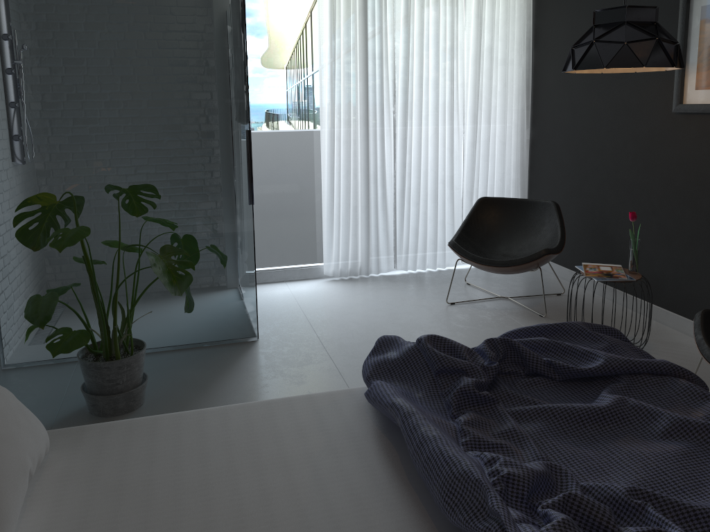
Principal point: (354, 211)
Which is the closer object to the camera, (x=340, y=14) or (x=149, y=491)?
(x=149, y=491)

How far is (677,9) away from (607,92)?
76 centimetres

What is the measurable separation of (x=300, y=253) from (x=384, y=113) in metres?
1.33

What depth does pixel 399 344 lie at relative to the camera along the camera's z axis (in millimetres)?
2069

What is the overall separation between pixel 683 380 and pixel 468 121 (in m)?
3.57

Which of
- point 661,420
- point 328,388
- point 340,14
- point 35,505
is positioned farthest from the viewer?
point 340,14

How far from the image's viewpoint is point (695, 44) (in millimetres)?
3531

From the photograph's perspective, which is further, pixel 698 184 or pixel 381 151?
pixel 381 151

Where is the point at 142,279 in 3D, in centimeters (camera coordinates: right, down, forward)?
(-121, 39, 349)

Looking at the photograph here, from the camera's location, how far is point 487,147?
515cm

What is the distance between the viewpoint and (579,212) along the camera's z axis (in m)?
4.68

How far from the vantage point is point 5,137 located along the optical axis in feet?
10.4

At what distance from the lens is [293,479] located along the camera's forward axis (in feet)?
5.29

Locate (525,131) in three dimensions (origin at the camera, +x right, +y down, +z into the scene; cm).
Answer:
(147, -68, 526)

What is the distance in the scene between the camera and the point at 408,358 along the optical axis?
1960 mm

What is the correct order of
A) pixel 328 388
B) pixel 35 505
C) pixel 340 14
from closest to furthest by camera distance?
1. pixel 35 505
2. pixel 328 388
3. pixel 340 14

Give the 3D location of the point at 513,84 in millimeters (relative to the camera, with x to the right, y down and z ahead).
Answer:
(1329, -1068, 5138)

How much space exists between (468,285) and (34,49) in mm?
3330

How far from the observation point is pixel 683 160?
3674 mm

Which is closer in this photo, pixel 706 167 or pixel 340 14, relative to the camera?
pixel 706 167

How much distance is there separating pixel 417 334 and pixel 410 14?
8.34 feet

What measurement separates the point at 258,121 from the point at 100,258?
179 cm

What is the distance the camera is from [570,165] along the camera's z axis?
4.74m
